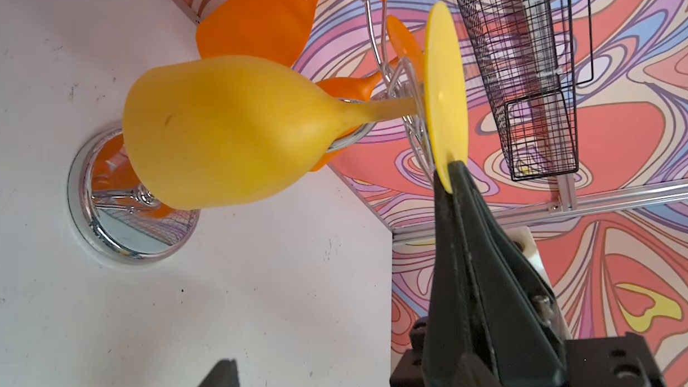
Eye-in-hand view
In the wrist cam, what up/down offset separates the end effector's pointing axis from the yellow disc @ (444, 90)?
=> 4.6 centimetres up in the tool frame.
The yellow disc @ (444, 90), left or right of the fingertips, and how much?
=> I'd say 4.4 centimetres to the right.
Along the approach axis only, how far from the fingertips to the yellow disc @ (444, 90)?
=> Roughly 8.8 centimetres ahead of the tips.
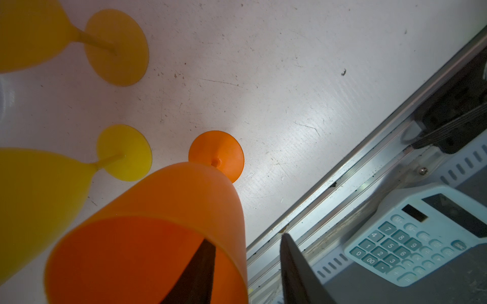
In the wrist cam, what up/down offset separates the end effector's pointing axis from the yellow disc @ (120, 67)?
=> 7.9 centimetres up in the tool frame.
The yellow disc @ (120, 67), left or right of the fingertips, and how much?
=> I'd say 14.4 centimetres to the left.
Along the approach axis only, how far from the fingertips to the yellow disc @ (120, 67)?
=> Roughly 16.1 centimetres ahead of the tips.
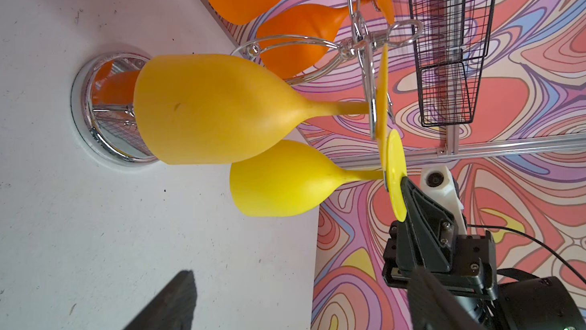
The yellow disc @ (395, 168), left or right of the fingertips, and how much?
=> I'd say 9.1 centimetres to the right.
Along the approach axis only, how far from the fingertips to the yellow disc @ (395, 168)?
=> Roughly 14.1 centimetres ahead of the tips.
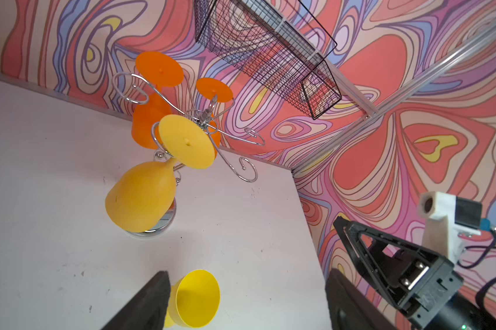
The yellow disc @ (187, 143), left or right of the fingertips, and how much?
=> I'd say 6.8 centimetres to the left.
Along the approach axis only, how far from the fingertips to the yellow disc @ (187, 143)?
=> Roughly 17.1 centimetres ahead of the tips.
